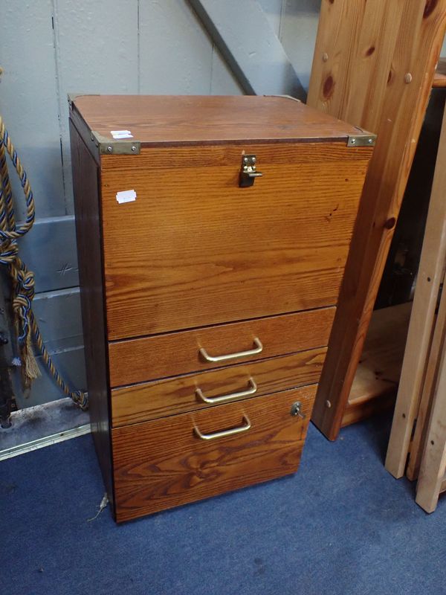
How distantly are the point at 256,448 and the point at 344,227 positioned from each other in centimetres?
57

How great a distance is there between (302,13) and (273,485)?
121cm

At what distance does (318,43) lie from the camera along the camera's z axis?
3.95 ft

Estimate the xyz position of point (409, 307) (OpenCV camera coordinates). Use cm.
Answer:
(68, 4, 184)

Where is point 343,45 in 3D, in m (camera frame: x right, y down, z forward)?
(0.27, -0.57, 1.14)

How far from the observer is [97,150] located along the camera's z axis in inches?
28.5

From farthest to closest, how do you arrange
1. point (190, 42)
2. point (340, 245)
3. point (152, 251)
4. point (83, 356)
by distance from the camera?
1. point (83, 356)
2. point (190, 42)
3. point (340, 245)
4. point (152, 251)

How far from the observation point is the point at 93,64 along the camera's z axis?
1.12 m

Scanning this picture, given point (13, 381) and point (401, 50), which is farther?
point (13, 381)

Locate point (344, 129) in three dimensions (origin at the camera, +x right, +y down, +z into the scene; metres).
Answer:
(0.22, -0.30, 0.90)

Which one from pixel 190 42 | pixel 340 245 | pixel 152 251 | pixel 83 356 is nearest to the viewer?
pixel 152 251

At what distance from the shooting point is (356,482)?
133 centimetres

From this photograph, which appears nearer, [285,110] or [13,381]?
[285,110]

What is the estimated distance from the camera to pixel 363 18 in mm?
1082

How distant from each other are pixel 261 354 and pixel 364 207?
0.44 meters

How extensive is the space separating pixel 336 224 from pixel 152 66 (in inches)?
23.7

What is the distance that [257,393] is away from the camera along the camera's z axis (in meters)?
1.10

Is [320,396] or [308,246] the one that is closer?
[308,246]

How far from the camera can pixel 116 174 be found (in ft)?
2.40

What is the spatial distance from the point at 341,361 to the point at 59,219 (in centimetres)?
81

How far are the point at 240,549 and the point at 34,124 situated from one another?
3.49ft

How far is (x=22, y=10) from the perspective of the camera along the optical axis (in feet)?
3.34

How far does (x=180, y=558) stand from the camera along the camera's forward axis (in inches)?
44.1
